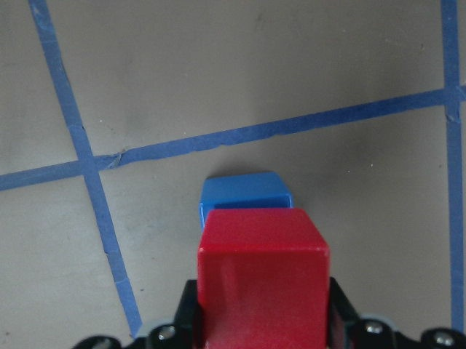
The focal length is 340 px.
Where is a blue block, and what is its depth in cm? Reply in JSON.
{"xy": [256, 190], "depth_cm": 18.7}
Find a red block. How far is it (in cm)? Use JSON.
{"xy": [264, 257], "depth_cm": 12.6}
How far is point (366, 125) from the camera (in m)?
0.218
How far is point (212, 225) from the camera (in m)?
0.146
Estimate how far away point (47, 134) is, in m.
0.211
